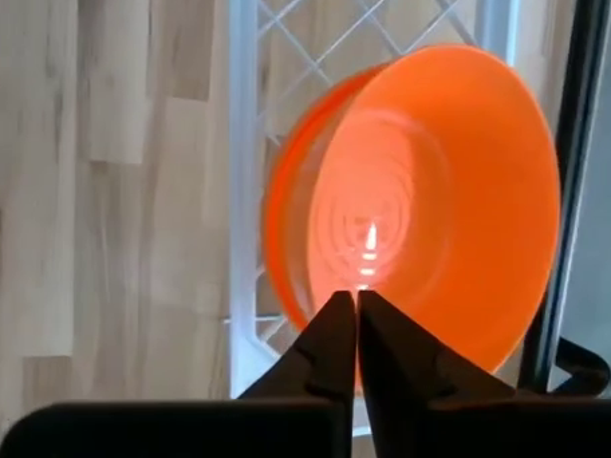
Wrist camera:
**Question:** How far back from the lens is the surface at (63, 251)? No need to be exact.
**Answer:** 32 centimeters

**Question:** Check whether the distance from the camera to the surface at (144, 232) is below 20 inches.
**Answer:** yes

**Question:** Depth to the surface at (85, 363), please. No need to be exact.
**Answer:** 33 centimeters

